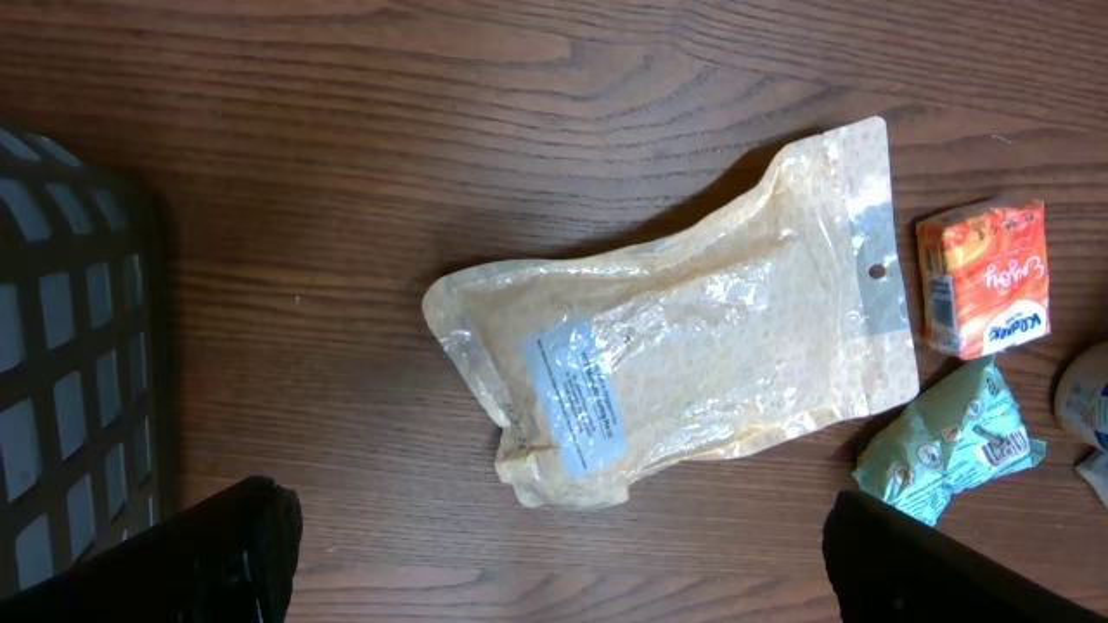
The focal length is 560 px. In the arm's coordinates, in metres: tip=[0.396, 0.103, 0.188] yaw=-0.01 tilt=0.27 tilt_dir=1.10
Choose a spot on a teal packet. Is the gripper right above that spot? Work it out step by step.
Teal packet: pixel (956, 442)
Going straight down, the gripper lands at: (508, 311)
Offset right in the picture: about 0.236 m
Offset up in the picture: about -0.074 m
Picture right, in the arm's axes = (cos(yaw), sin(yaw)) = (cos(-0.01), sin(-0.01)) = (1.000, -0.010)
Picture up, in the arm's axes = (-sin(yaw), cos(yaw)) = (0.010, 1.000)
Move = offset right * picture right + offset up * picture up = 0.236 * (1.000, -0.010) + (-0.074) * (0.010, 1.000) = (0.235, -0.076) m
New position = tip + move = (0.396, 0.103) + (0.235, -0.076) = (0.631, 0.027) m
Length of the move = sqrt(0.235^2 + (-0.076)^2) = 0.247 m
Lined up (within 0.02 m)? 0.247 >= 0.02, so no
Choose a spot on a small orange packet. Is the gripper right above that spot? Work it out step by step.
Small orange packet: pixel (982, 241)
Going straight down, the gripper lands at: (508, 311)
Offset right in the picture: about 0.236 m
Offset up in the picture: about 0.032 m
Picture right, in the arm's axes = (cos(yaw), sin(yaw)) = (cos(-0.01), sin(-0.01)) = (1.000, -0.010)
Picture up, in the arm's axes = (-sin(yaw), cos(yaw)) = (0.010, 1.000)
Move = offset right * picture right + offset up * picture up = 0.236 * (1.000, -0.010) + 0.032 * (0.010, 1.000) = (0.236, 0.030) m
New position = tip + move = (0.396, 0.103) + (0.236, 0.030) = (0.632, 0.133) m
Length of the move = sqrt(0.236^2 + 0.030^2) = 0.238 m
Lined up (within 0.02 m)? 0.238 >= 0.02, so no
